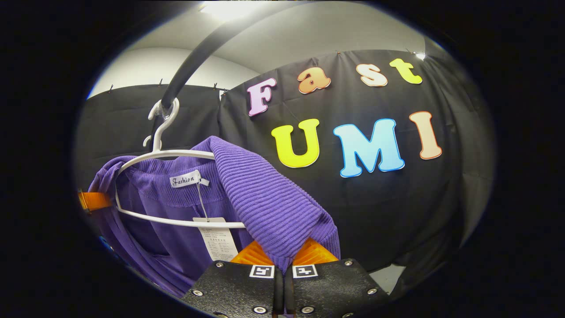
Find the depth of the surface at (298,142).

91.4 cm.

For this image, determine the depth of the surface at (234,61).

186.6 cm.

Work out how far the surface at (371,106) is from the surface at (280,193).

86.8 cm.

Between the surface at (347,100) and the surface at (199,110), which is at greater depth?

The surface at (199,110).

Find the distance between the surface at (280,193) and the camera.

11.9 cm.

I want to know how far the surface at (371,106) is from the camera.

66.1 cm.

